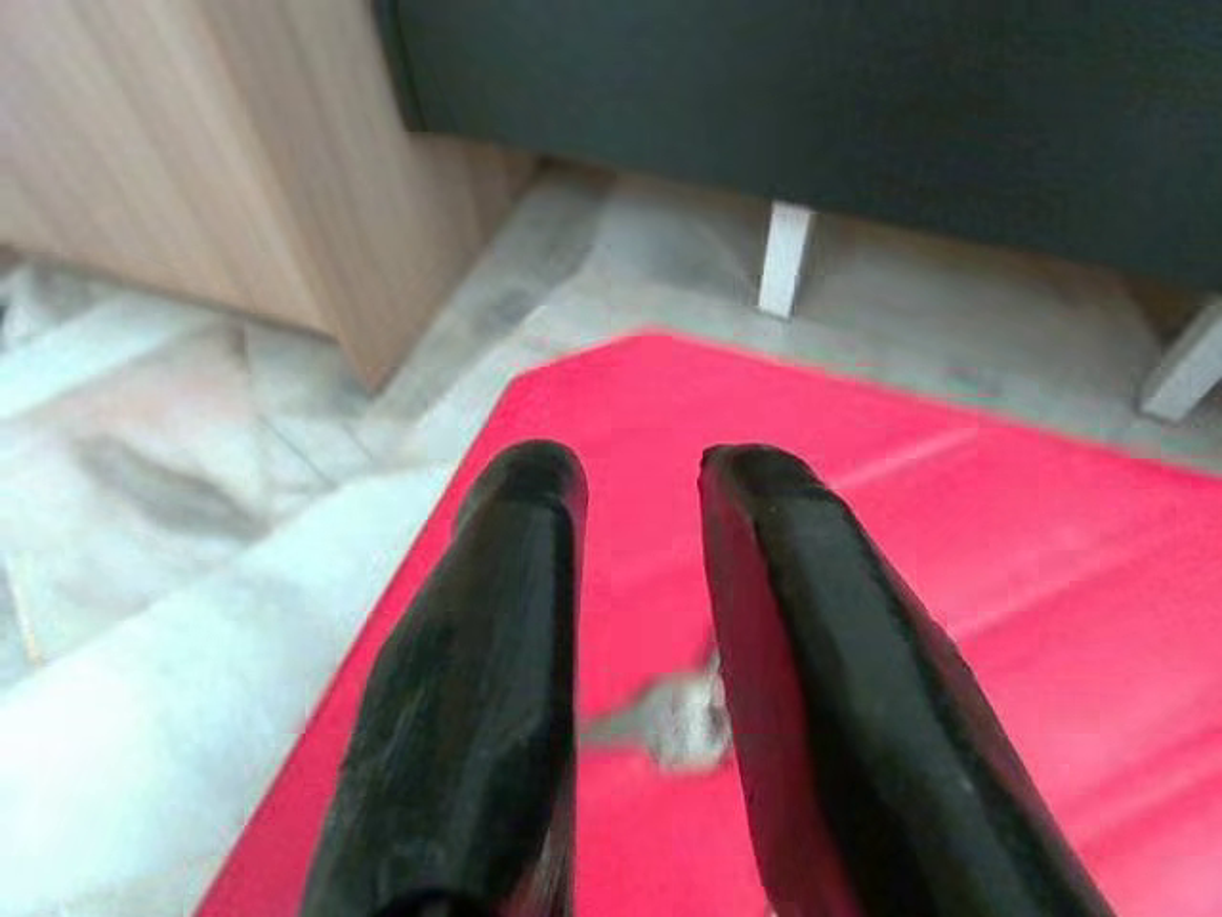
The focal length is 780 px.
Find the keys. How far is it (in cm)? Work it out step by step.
Position in the image: (671, 721)
Edges: (644, 687), (696, 772)
Apparent span = sqrt((696 - 644)**2 + (772 - 687)**2) = 100 px
Real span ~ 2.2 cm
Depth = focal length * real span / apparent span = 780 * 2.2 / 100 = 17.2 cm
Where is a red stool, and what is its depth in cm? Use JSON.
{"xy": [1070, 575], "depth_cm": 21.4}
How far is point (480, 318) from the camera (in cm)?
88.4
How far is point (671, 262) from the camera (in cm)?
92.5
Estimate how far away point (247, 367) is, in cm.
85.4
